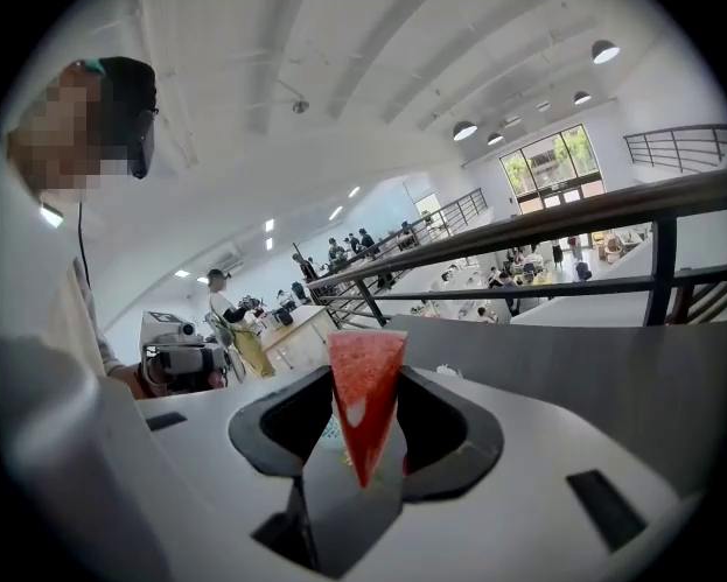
Query: In three-dimensional space, how far apart are pixel (260, 195) and the slice at pixel (365, 393)?
[A] 10 ft [B] 16 ft [C] 44 ft [D] 27 ft
Result: A
Query: Could you tell me how far apart pixel (515, 346) and pixel (251, 334) really are?
[A] 4 ft [B] 8 ft [C] 5 ft [D] 11 ft
Result: B
Query: Find the depth of pixel (362, 161).
[A] 10 ft [B] 6 ft
Result: A
Query: From where this photo was taken, how far away is pixel (245, 330)?
[A] 11 ft [B] 6 ft
Result: B
Query: Find the distance between pixel (496, 259) and the camera.
[A] 36 ft [B] 18 ft [C] 9 ft
Result: B
Query: What's the spatial distance between pixel (496, 259) and pixel (497, 386)?
[A] 95 ft [B] 24 ft [C] 47 ft
Result: B
Query: Let me check the distance from pixel (362, 161) to pixel (245, 330).
[A] 8 ft [B] 23 ft [C] 12 ft [D] 16 ft
Result: C
